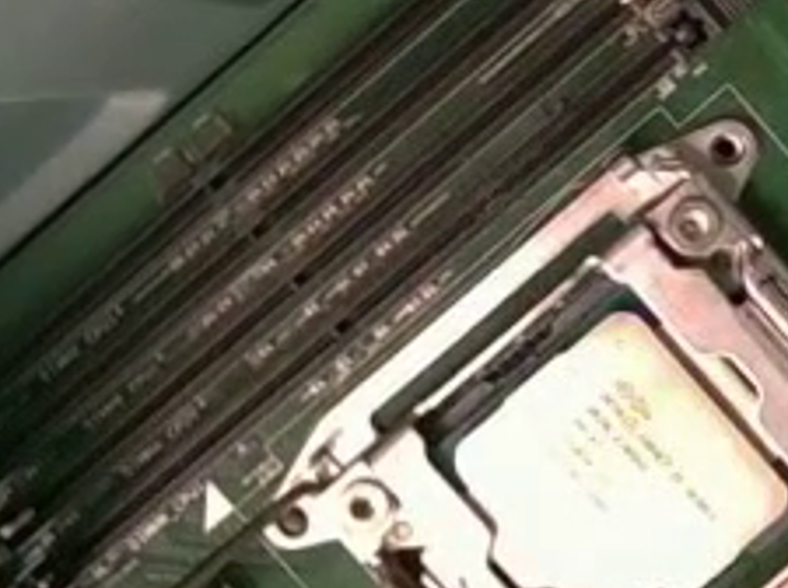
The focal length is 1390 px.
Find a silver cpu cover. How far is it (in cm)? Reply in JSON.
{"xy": [632, 414], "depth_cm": 21.9}
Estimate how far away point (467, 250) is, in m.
0.225
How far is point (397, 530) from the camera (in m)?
0.225
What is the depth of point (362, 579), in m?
0.228
